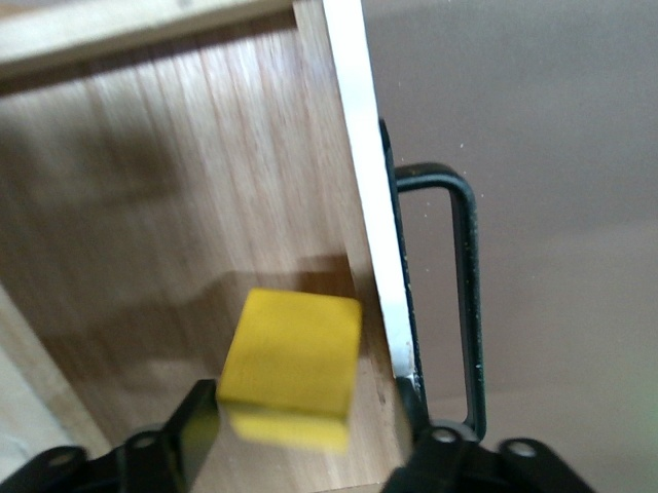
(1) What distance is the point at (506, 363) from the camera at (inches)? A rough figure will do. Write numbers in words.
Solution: Sixteen inches.
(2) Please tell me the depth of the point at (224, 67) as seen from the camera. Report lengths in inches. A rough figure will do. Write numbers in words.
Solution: Five inches.
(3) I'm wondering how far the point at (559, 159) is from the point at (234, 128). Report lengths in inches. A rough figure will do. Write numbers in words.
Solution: Eleven inches.
